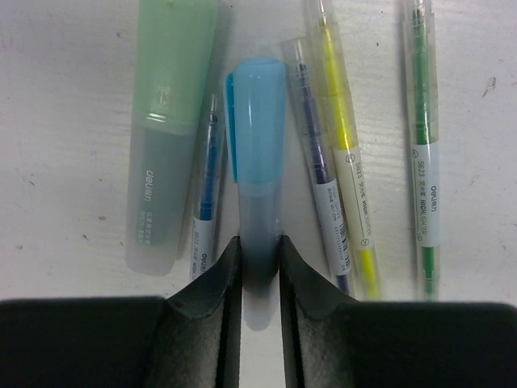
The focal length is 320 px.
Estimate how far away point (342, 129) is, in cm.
12.0
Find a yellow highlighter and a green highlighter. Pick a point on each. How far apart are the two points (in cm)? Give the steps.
Yellow highlighter: pixel (336, 99), depth ≈ 11.6 cm
Green highlighter: pixel (176, 28), depth ≈ 9.9 cm
Difference across the image ≈ 5.7 cm
Depth difference = 11.6 − 9.9 = 1.7 cm
Total distance = √(difference across the image² + depth difference²) = √(5.7² + 1.7²) = 5.9 cm
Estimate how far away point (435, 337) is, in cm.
3.2
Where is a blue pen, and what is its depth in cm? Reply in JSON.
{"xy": [255, 85], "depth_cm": 10.3}
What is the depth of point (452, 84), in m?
0.116
